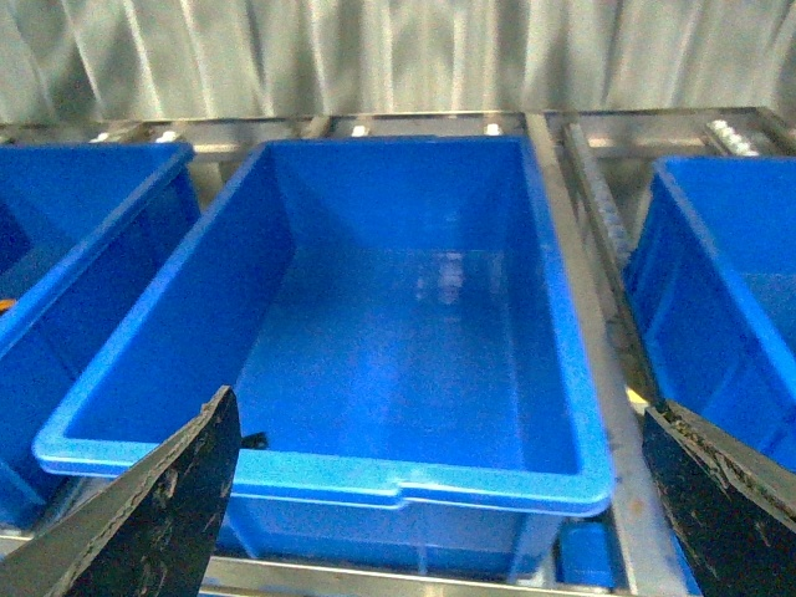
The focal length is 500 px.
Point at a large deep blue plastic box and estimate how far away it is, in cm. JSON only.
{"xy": [374, 291], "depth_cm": 68.9}
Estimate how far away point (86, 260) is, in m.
0.481
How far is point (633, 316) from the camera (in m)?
0.568
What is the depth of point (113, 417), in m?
0.359
